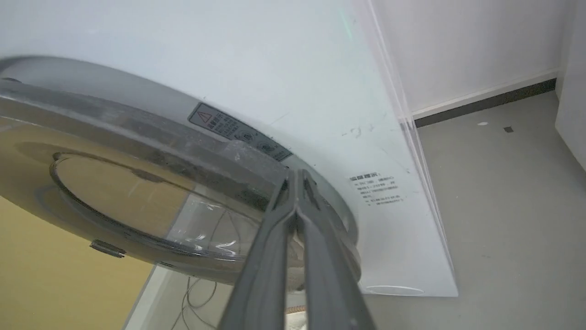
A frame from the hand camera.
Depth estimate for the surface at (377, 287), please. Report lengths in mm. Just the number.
441
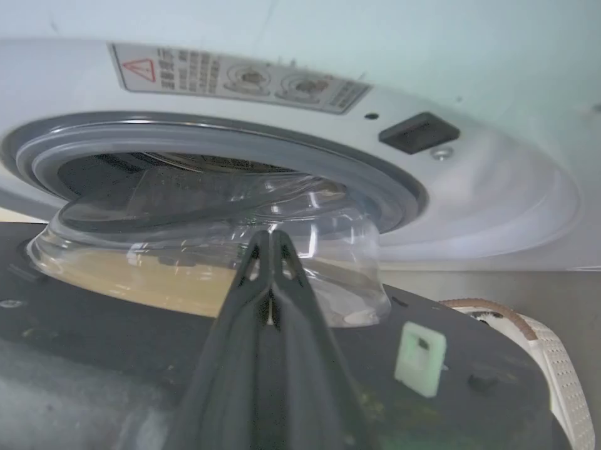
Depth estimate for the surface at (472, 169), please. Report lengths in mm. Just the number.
157
